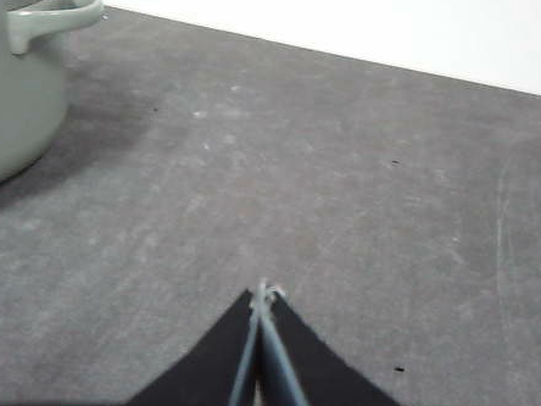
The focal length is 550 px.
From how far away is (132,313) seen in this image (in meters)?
0.294

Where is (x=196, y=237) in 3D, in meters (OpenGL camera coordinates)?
(-0.048, -0.022, -0.358)

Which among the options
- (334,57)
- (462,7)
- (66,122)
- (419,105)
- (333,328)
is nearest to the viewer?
(333,328)

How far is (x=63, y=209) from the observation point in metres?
0.361

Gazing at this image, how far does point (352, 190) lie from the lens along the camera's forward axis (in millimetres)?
439

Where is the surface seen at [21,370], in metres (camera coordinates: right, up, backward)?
(-0.115, -0.077, -0.255)

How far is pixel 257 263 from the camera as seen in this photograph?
34.5 centimetres

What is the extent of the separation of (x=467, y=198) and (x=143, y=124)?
0.925 feet

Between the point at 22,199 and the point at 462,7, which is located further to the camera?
the point at 462,7

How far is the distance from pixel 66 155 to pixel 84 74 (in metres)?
0.160

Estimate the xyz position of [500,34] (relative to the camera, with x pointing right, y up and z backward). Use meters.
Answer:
(0.282, 0.207, -0.678)

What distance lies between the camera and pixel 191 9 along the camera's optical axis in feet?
2.398

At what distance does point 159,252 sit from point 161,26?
1.523 feet

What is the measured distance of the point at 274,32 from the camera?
727mm

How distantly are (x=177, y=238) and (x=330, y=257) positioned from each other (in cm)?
10.1

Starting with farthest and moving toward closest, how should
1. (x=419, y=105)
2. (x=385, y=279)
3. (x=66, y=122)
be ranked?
(x=419, y=105) > (x=66, y=122) > (x=385, y=279)

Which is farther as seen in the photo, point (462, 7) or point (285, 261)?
point (462, 7)

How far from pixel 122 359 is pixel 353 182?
248 millimetres

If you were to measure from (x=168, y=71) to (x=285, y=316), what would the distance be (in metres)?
0.516

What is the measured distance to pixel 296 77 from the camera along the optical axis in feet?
2.085

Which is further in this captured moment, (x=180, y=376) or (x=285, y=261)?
(x=285, y=261)

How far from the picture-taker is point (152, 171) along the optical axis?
41.7cm

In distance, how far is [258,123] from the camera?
1.692 ft
